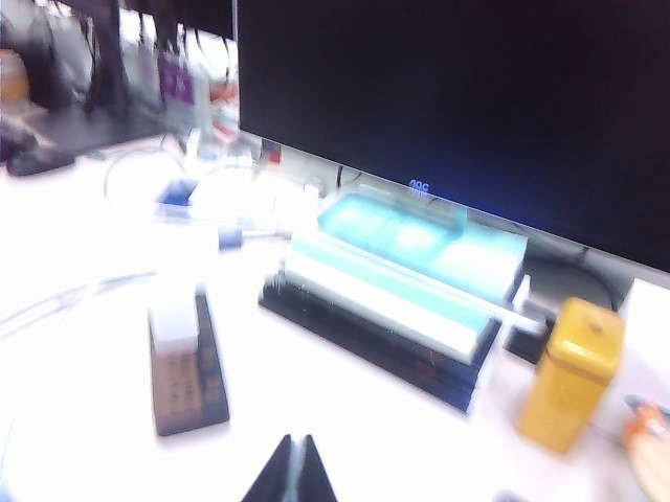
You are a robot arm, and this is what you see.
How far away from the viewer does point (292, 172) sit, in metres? 0.904 metres
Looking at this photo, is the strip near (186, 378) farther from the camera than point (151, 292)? Nope
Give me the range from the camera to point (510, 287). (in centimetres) 56.4 centimetres
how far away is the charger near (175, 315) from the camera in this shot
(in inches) 19.4 inches
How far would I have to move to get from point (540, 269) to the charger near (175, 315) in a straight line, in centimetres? 49.7 centimetres
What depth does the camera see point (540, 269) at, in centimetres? 68.3 centimetres
